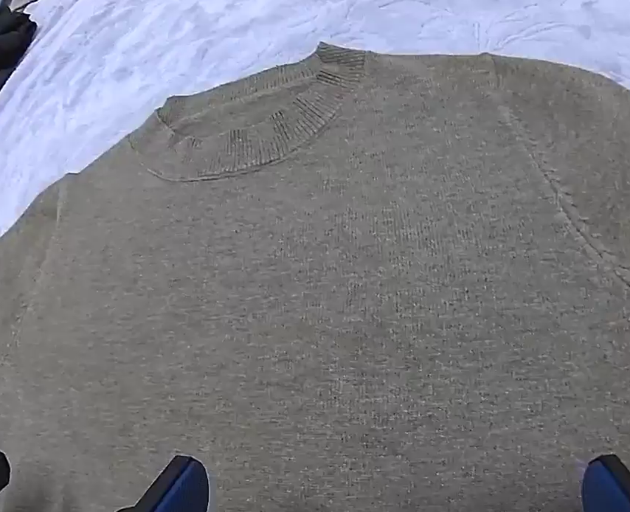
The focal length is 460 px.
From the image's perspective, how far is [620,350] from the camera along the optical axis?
14.5 centimetres

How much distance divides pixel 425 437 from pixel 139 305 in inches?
6.86

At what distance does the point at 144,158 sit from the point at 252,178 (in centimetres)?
10.5

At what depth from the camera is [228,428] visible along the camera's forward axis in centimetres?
18.9

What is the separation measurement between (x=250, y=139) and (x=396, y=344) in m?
0.164

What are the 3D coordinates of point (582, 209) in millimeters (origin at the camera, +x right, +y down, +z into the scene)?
(121, -25, 182)

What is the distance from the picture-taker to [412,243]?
0.204m

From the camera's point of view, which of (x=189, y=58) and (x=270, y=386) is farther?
(x=189, y=58)

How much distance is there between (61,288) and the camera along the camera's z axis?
28.5 centimetres

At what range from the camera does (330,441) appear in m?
0.170

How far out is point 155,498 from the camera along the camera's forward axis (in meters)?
0.090

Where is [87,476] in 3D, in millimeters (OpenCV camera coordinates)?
(-129, 111, 204)

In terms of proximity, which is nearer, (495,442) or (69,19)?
(495,442)

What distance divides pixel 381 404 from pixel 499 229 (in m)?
0.094

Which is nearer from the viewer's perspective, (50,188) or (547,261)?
(547,261)

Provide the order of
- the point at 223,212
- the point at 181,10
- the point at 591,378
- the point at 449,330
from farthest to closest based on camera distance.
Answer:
the point at 181,10, the point at 223,212, the point at 449,330, the point at 591,378

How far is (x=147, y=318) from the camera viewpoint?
9.47 inches

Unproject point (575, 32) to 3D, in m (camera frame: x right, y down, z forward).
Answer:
(0.163, -0.160, 0.242)

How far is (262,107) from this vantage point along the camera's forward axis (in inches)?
11.35

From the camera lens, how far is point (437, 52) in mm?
267

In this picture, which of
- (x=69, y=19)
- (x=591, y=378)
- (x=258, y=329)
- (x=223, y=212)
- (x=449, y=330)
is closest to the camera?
(x=591, y=378)

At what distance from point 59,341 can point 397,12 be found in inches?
12.57

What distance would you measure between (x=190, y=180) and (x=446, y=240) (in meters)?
0.166
